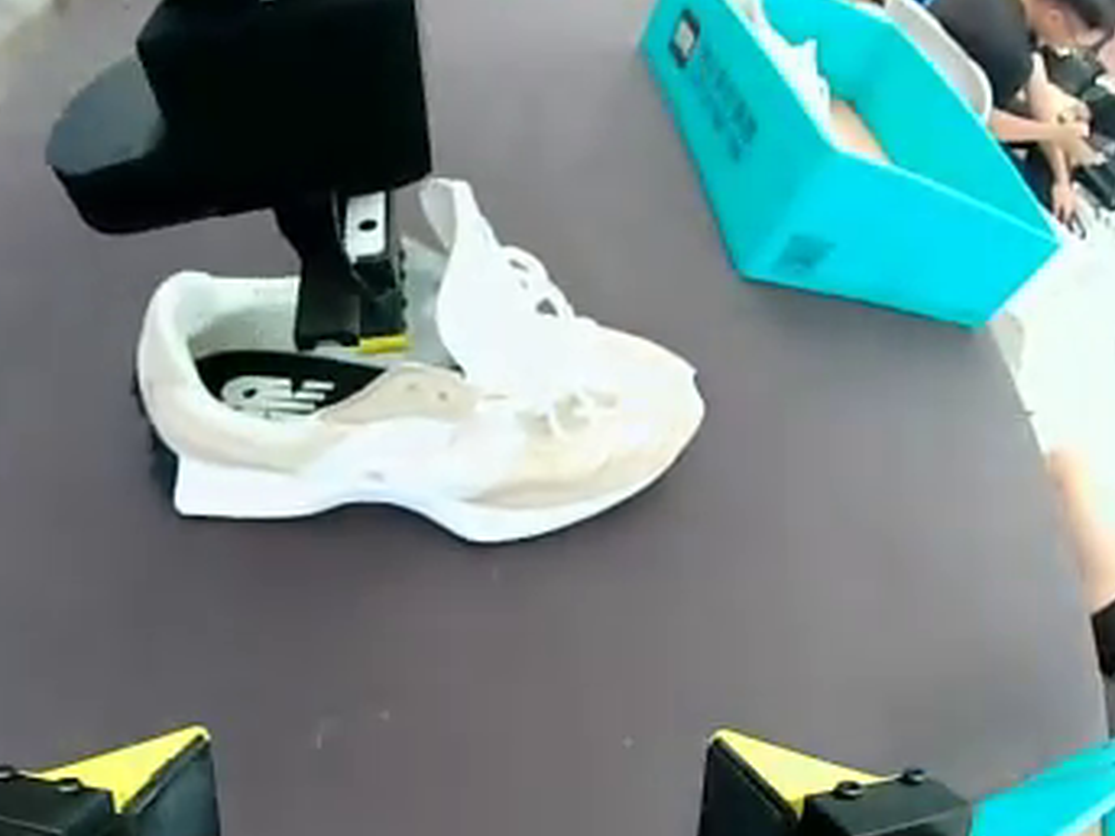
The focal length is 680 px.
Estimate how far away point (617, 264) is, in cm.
45.6
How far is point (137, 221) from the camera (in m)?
0.168
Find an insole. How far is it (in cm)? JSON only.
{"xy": [254, 380], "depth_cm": 32.6}
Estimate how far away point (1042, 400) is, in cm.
107.0
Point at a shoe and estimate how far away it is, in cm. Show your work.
Position in the image: (539, 419)
Edge pixels: (177, 473), (584, 321)
Apparent span = √((584 - 177)² + (473 - 321)²) = 434 px
True span ≈ 21.3 cm
Distance = focal length × true span / apparent span = 680 × 21.3 / 434 = 33.4 cm
